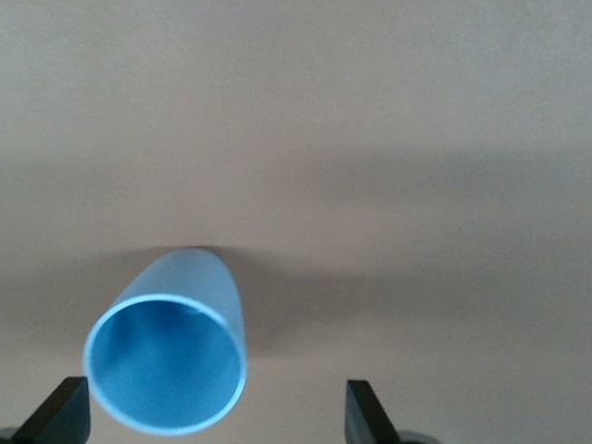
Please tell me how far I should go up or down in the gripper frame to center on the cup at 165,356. Down 3.3 centimetres
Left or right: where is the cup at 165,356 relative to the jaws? Left
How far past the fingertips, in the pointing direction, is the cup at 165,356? Around 11.0 centimetres
